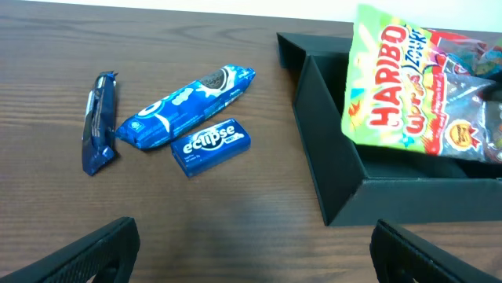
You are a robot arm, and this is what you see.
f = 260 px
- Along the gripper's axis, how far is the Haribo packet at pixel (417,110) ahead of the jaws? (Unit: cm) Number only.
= 13.5
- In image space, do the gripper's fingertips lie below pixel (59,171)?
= yes
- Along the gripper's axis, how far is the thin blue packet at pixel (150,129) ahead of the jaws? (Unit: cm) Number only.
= 15.9
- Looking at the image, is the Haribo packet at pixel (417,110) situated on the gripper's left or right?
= right
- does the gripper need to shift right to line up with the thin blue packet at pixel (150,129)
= no
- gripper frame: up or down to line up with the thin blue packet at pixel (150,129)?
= down
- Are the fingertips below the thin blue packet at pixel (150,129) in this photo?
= yes
